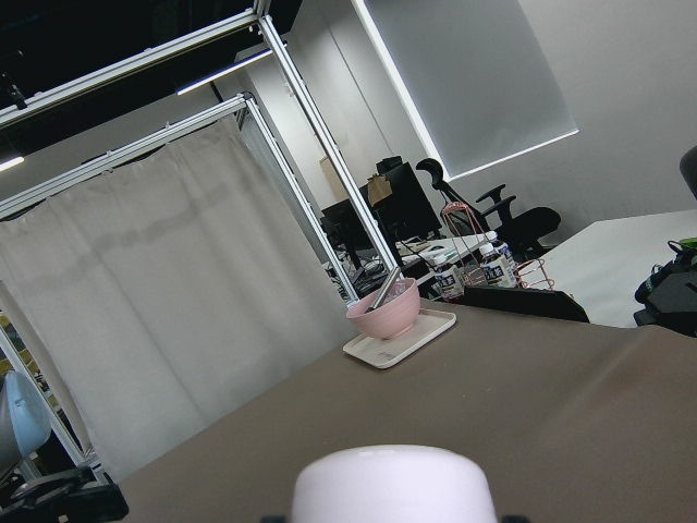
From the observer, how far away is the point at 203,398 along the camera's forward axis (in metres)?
1.915

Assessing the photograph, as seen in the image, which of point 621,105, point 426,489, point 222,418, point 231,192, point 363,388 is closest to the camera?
point 426,489

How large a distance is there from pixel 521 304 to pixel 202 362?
4.356 feet

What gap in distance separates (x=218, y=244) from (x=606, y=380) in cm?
156.6

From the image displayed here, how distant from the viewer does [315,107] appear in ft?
4.643

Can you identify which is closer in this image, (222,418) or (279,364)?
(222,418)

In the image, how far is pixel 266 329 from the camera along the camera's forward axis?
1985mm

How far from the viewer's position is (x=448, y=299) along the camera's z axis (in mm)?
1313

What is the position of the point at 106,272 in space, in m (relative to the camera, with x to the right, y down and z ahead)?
(-0.889, 0.048, 1.836)

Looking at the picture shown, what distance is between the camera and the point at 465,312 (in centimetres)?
116.9

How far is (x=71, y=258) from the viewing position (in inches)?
71.31

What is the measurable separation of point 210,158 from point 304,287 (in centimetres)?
62.3

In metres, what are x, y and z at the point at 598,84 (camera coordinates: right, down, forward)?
(1.416, -1.000, 2.864)

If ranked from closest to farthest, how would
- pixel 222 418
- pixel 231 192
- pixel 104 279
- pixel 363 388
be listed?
1. pixel 363 388
2. pixel 222 418
3. pixel 104 279
4. pixel 231 192

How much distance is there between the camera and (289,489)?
2.637ft

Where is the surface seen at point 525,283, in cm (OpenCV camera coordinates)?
(42.0, 5.7, 120.6)

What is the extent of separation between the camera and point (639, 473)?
0.488 m

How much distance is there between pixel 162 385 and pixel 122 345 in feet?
0.675

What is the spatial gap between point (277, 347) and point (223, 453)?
89.8 cm

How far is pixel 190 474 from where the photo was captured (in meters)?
1.078

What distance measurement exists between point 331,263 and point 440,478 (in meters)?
1.963

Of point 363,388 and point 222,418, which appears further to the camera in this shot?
point 222,418

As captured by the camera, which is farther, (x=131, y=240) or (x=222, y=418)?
(x=131, y=240)
